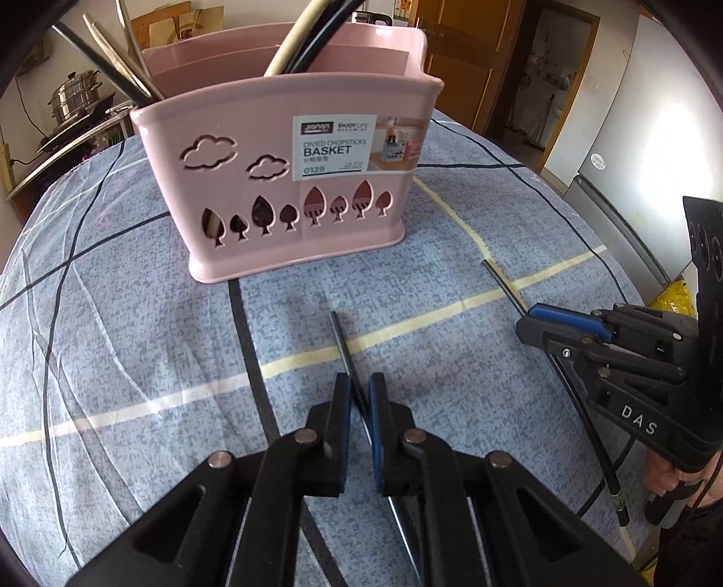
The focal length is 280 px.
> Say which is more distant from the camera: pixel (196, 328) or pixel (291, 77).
Pixel (196, 328).
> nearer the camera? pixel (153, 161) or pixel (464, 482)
Pixel (464, 482).
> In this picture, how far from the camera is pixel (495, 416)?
0.124 m.
